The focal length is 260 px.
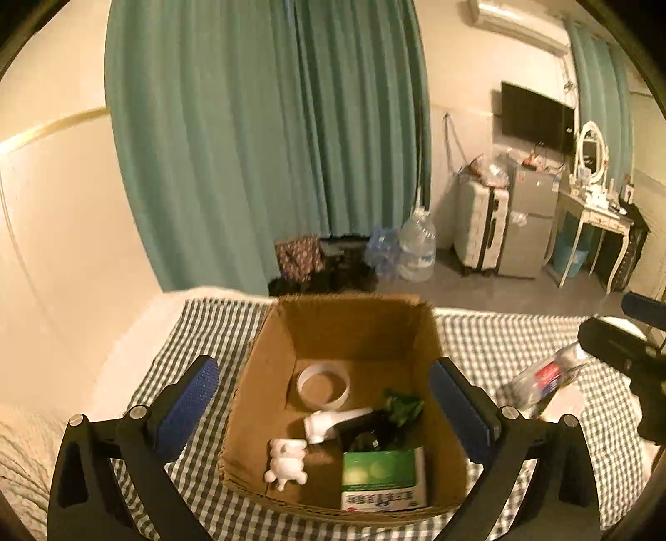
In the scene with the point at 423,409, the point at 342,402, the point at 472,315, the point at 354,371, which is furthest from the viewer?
the point at 472,315

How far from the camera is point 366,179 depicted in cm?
188.7

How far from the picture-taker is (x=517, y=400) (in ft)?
0.989

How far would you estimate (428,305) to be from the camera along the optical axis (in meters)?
0.324

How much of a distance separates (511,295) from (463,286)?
0.367 metres

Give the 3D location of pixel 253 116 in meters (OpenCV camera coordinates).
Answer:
(-0.352, -0.866, 1.081)

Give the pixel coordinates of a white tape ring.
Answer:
(323, 385)

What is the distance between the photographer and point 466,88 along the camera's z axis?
3.953ft

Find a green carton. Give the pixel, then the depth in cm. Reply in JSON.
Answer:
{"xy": [381, 479], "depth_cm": 21.3}

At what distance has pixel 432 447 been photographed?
0.245 metres

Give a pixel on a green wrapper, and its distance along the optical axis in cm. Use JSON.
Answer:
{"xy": [402, 406], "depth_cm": 31.9}

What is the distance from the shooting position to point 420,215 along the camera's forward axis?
1.426 meters

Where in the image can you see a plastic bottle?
[541,381]

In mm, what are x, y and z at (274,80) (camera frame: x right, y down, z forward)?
(-291, -1248, 1182)

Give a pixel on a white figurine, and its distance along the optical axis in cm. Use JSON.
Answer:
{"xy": [287, 462], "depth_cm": 26.9}

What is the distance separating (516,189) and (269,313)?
166.8 centimetres

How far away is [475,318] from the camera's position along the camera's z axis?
0.459 meters

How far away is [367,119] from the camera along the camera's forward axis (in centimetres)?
160.8

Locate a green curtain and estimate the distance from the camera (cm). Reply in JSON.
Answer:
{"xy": [267, 146], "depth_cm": 127.8}

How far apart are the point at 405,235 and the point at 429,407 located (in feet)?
4.475

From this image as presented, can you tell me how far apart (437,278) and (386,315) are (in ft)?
4.773

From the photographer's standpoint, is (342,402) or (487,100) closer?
(342,402)

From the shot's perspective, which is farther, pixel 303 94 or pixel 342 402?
pixel 303 94
